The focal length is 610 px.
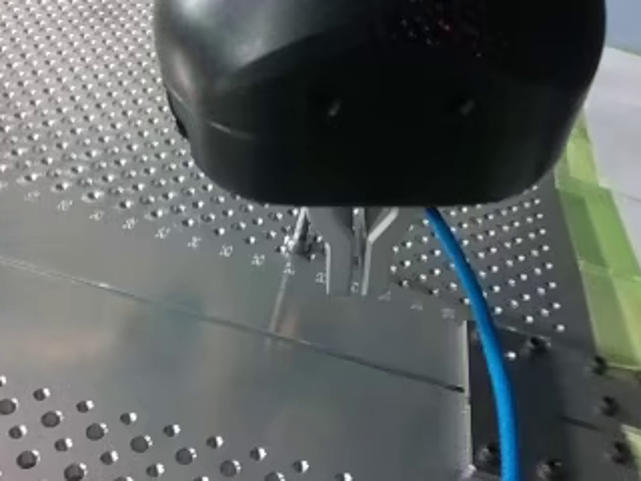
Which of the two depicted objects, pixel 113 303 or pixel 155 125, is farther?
pixel 155 125

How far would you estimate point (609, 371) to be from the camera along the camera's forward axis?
361 millimetres

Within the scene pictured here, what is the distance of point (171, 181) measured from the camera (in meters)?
0.403

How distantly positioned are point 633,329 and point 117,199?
339 millimetres

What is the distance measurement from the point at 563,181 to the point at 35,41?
45.6 centimetres

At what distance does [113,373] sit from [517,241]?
29.5cm

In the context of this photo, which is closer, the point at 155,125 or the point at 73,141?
the point at 73,141

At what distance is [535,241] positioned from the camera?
17.56 inches

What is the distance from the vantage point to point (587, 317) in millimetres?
395

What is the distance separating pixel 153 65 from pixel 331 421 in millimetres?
359

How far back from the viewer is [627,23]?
96.7 centimetres

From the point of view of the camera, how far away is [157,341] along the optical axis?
0.995ft

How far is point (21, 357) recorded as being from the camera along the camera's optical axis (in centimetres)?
27.9

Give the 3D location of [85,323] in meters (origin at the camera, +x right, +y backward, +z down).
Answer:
(-0.118, -0.302, 0.042)

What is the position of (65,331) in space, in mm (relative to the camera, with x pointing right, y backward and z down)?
(-125, -295, 45)

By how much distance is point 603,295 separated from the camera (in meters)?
0.415

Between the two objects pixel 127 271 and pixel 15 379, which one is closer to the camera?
pixel 15 379
